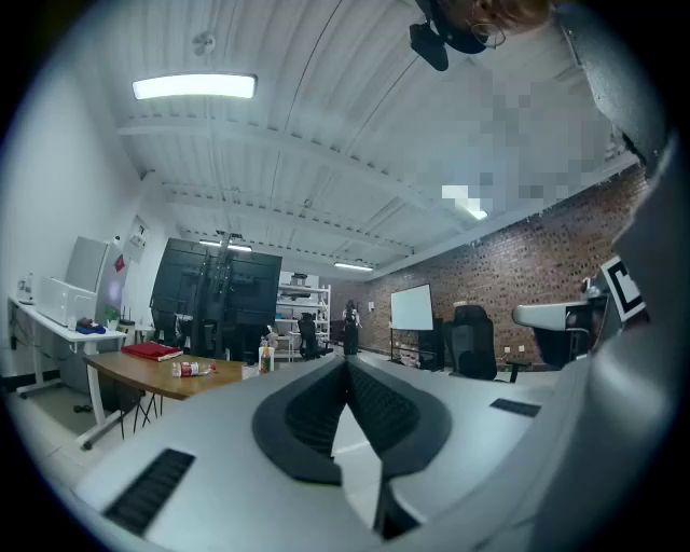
Which is nearer to the camera, would you say: the point at [273, 295] or the point at [381, 288]? Answer in a sentence.
Answer: Of the point at [273, 295] and the point at [381, 288], nearest the camera position is the point at [273, 295].
Is the point at [260, 181] less than 1 m out from the lens? Write 1 for yes and 0 for no.
Answer: 0
For this image, determine the depth of the point at [452, 160]. Report lengths in m. Answer in a sentence.
Answer: The depth of the point at [452, 160] is 1.73 m.
Need depth of the point at [205, 253] from the camera. Report lengths in m. Answer in a sentence.
Answer: The distance between the lens and the point at [205, 253] is 1.33 m.
Which is farther from the spot the photo was taken from, the point at [415, 197] or the point at [463, 275]? Answer in a sentence.
Answer: Of the point at [415, 197] and the point at [463, 275], the one sitting further away is the point at [463, 275].
The point at [463, 275] is how far from the point at [205, 253] (m)? Answer in a sentence.
Answer: The direct distance between the point at [205, 253] and the point at [463, 275] works out to 4.35 m.
